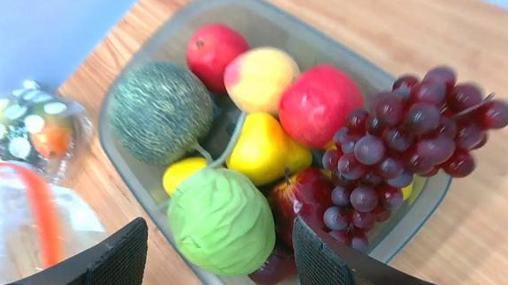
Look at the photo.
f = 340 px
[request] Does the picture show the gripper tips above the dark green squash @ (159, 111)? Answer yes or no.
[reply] No.
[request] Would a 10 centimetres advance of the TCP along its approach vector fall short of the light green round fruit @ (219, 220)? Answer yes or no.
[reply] no
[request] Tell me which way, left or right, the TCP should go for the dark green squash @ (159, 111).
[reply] My answer: left.
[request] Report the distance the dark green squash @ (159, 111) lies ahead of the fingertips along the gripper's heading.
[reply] Approx. 0.200 metres.
